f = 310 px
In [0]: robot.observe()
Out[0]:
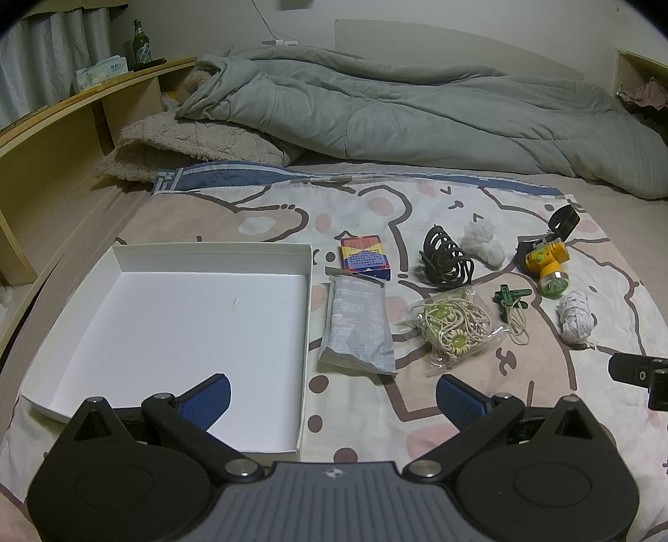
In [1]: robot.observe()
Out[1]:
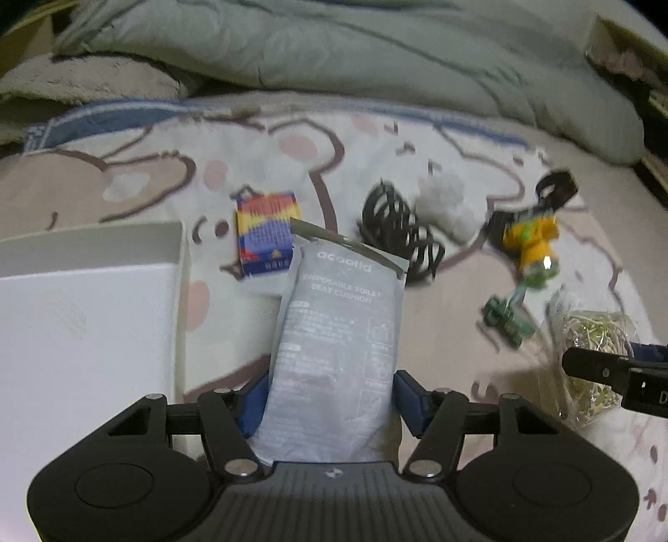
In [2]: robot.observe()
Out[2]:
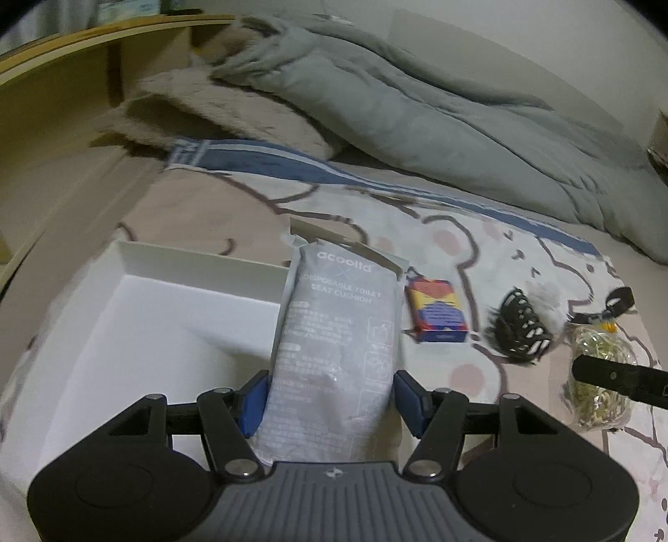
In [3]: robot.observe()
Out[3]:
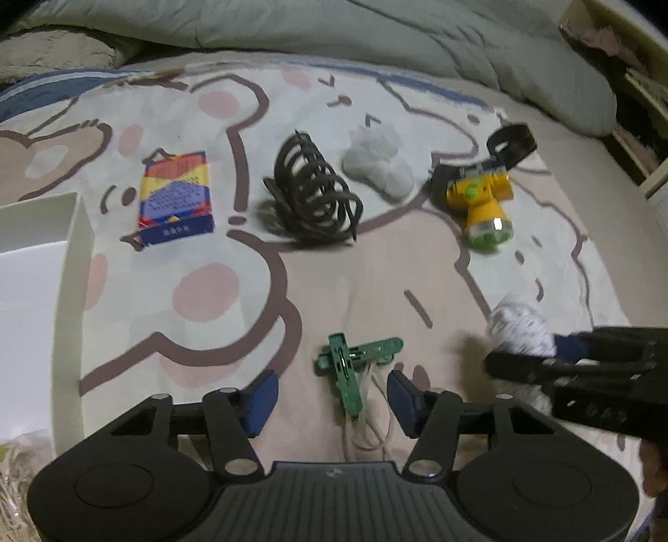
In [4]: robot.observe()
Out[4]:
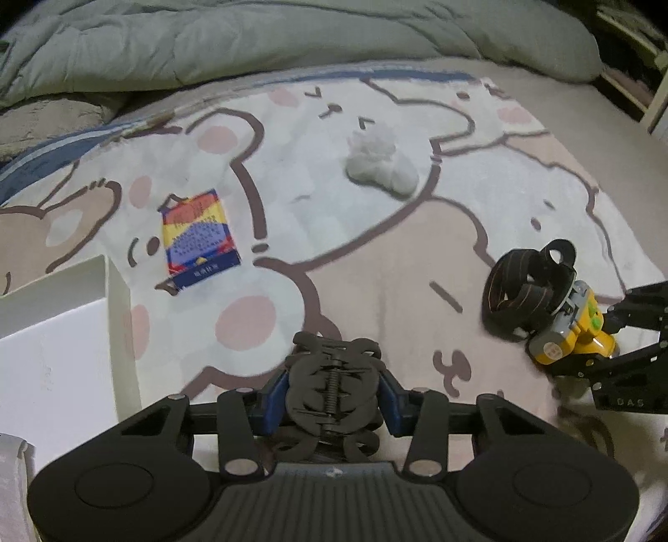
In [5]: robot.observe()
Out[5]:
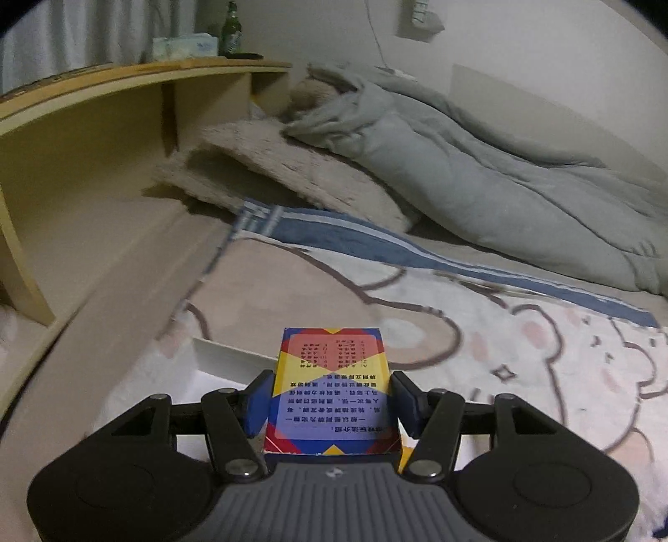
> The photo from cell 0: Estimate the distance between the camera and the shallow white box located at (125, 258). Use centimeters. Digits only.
39.9
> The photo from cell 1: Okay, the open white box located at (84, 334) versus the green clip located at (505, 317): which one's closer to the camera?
open white box
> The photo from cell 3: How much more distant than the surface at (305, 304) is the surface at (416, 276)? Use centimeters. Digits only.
3.4
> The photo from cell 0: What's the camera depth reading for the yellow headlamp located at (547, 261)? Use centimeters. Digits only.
37.6
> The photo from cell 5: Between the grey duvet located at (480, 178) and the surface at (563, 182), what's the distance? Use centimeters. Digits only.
30.9
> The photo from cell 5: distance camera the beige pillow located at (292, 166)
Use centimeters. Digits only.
47.5
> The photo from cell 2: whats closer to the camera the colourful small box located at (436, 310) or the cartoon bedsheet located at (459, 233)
colourful small box
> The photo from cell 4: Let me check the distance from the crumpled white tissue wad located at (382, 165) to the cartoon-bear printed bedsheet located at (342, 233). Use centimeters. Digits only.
8.5
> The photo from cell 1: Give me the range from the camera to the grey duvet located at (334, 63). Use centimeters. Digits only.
45.2
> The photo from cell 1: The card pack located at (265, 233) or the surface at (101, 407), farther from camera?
card pack located at (265, 233)
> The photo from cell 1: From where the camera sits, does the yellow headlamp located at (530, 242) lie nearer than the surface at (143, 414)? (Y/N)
N
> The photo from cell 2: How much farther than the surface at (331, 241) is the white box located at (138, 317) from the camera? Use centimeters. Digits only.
11.3
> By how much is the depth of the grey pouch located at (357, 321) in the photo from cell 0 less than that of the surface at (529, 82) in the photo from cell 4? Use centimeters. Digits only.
19.9
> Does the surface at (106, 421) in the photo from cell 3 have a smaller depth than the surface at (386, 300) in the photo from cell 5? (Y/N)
Y
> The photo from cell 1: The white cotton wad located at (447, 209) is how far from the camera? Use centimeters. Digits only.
30.5
